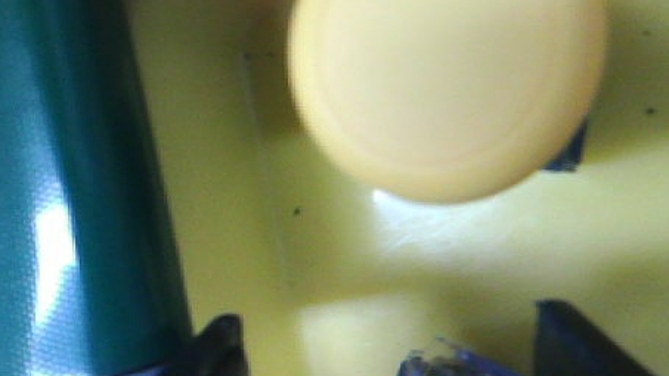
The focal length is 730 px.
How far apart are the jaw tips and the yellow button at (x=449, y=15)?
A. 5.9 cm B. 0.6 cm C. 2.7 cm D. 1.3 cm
A.
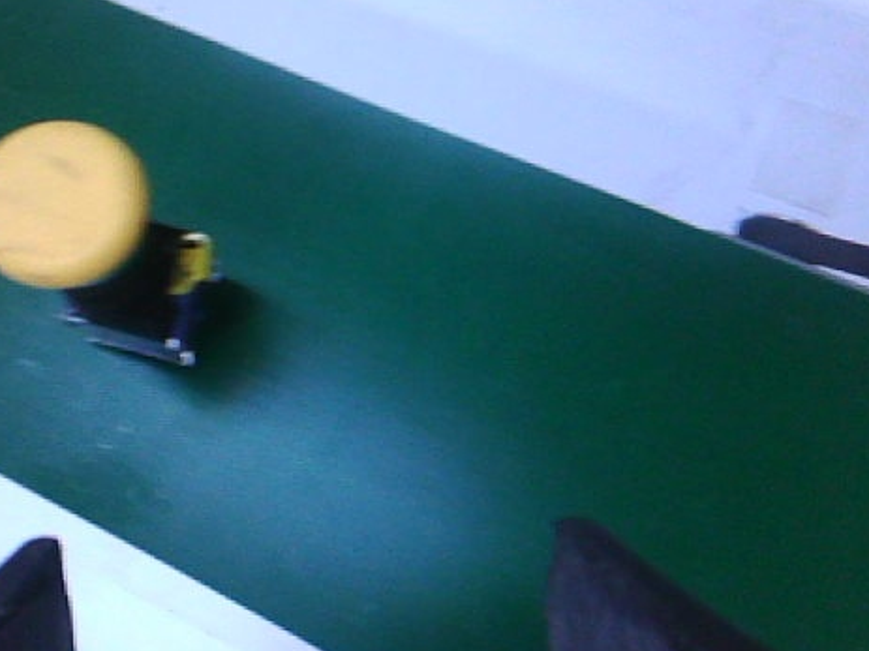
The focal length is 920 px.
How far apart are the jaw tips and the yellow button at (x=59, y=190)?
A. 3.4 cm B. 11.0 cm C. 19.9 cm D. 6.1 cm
B.
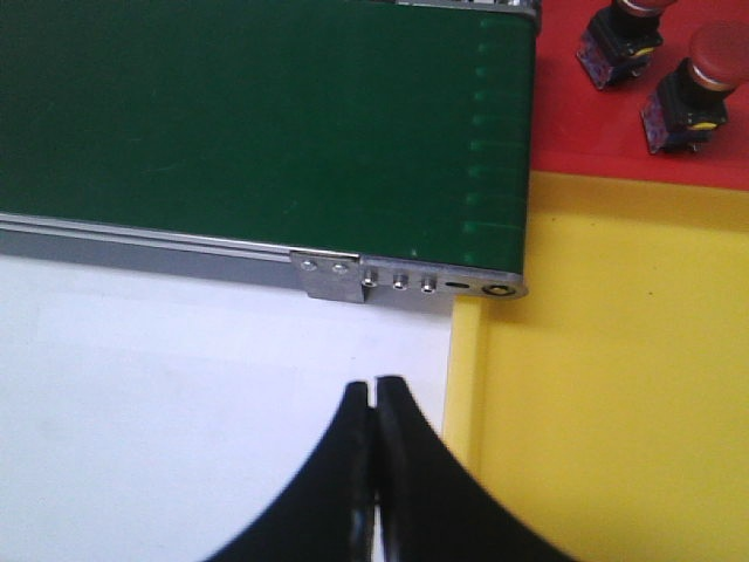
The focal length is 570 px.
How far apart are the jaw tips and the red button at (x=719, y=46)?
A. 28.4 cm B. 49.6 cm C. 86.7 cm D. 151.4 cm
A.
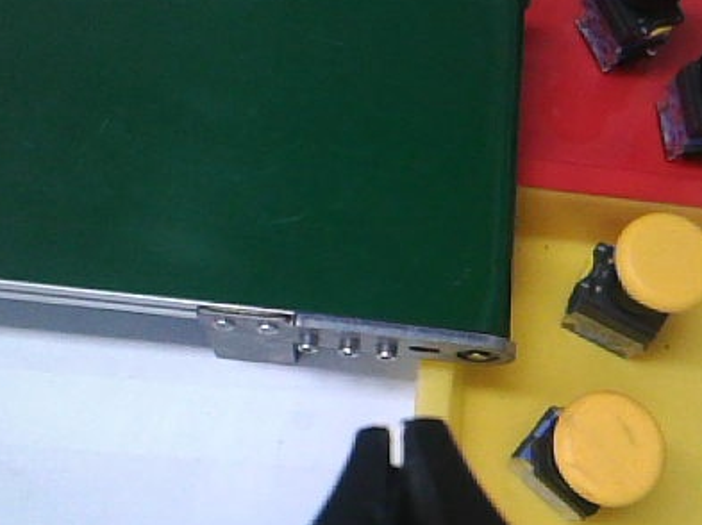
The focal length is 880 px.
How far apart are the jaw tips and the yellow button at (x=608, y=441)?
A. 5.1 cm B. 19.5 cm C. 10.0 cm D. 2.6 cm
B.
